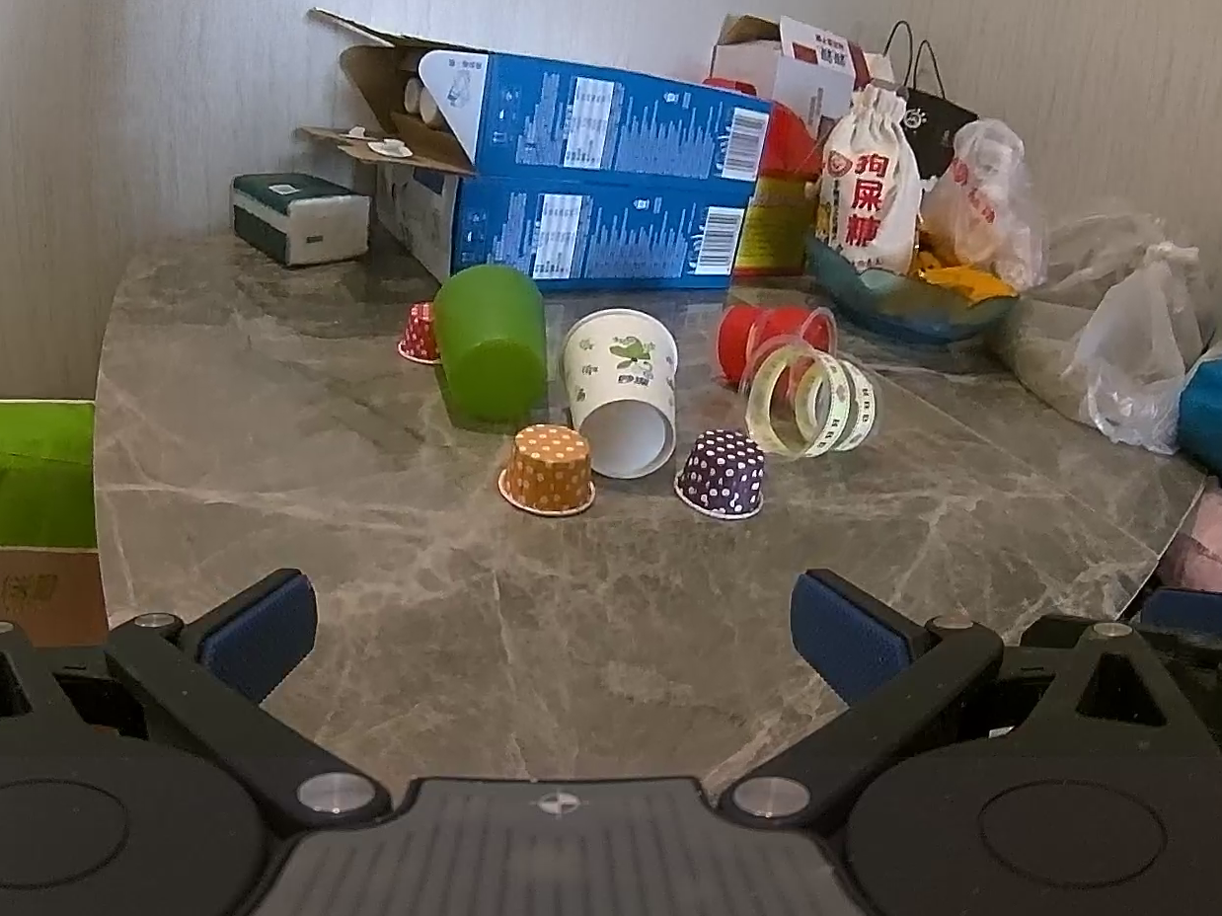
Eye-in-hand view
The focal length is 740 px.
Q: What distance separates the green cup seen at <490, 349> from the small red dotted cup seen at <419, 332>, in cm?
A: 9.9 centimeters
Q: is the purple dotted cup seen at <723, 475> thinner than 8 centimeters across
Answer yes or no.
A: yes
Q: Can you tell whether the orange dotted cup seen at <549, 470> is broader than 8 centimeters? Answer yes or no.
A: no
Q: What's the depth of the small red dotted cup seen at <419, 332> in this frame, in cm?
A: 48.6 centimeters
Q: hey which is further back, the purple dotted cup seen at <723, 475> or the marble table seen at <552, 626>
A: the purple dotted cup
